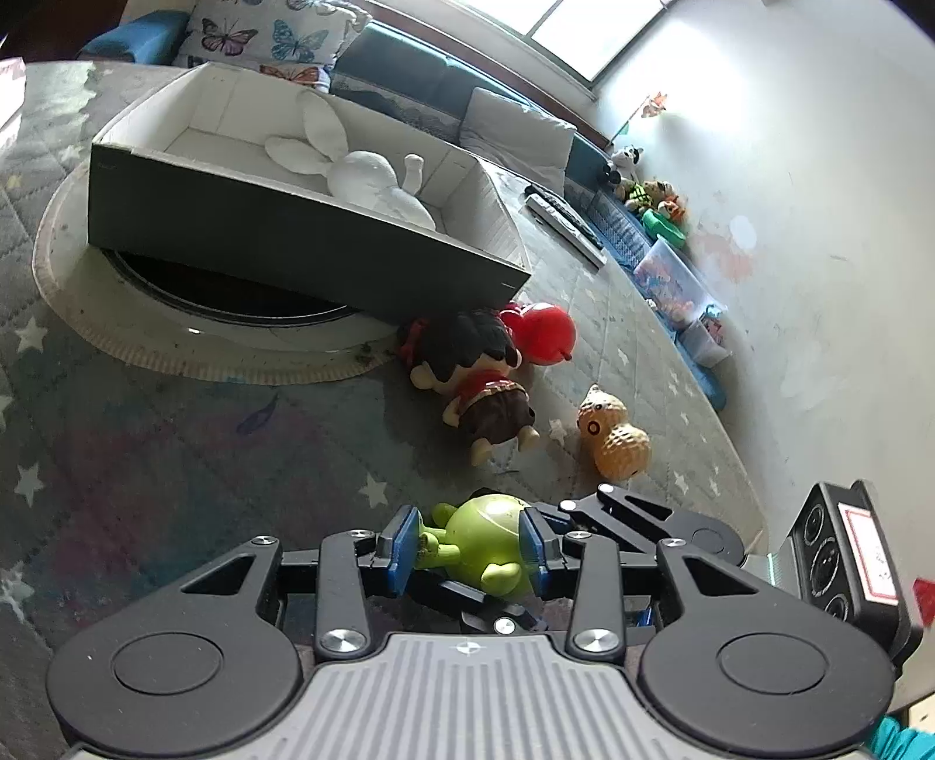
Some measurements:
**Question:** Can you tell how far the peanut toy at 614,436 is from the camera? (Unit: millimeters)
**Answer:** Approx. 292 millimeters.

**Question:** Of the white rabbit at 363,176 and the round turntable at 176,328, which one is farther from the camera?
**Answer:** The white rabbit.

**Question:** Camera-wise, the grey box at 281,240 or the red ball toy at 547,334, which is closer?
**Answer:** The grey box.

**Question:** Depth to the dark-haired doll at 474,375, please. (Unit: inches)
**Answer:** Approx. 9.1 inches.

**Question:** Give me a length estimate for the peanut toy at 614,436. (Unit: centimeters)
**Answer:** Approx. 7.2 centimeters.

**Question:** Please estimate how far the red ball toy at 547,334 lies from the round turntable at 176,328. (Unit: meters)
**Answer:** Approx. 0.240 meters.

